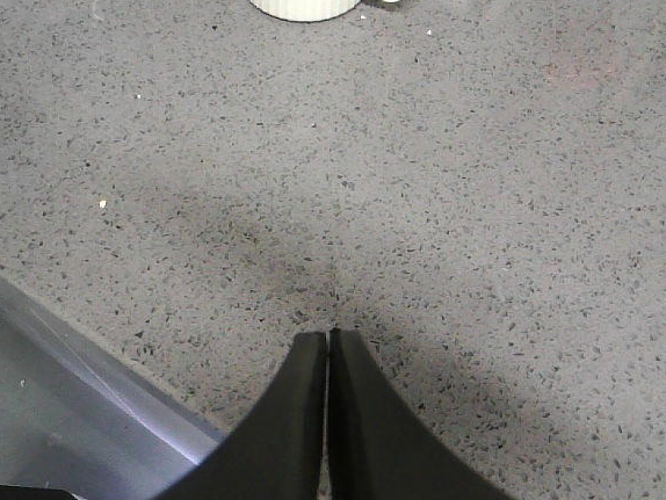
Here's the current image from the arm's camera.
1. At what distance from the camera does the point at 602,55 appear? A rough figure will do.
32cm
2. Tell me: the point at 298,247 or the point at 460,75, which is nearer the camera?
the point at 298,247
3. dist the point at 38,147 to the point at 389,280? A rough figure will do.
18cm
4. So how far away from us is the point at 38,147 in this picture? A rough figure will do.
27cm
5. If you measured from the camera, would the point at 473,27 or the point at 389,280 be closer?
the point at 389,280
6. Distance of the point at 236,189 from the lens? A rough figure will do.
26cm
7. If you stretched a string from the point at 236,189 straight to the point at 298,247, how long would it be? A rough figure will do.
4cm
